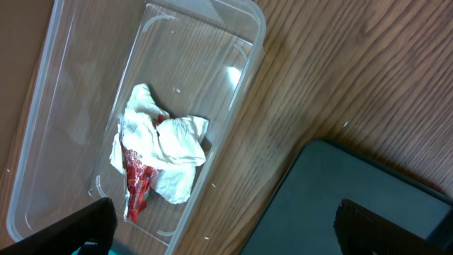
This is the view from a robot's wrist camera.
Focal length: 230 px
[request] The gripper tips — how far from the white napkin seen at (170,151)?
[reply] 7 in
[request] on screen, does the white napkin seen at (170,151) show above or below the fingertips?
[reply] above
